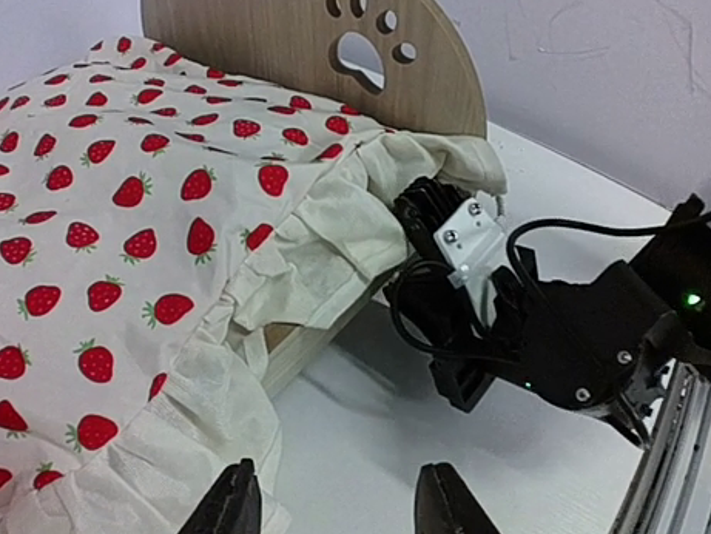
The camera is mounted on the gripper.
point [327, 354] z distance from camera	39.0 centimetres.
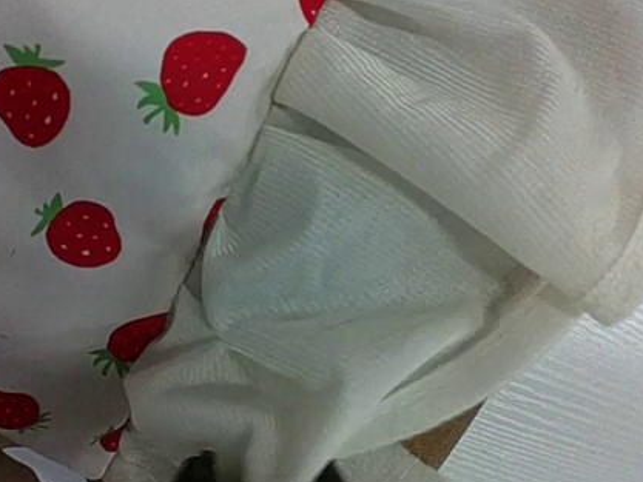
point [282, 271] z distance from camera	10.3 centimetres.
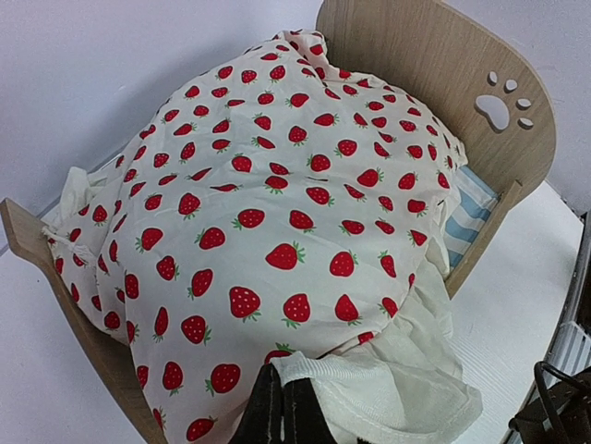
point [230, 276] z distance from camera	17.6 centimetres.
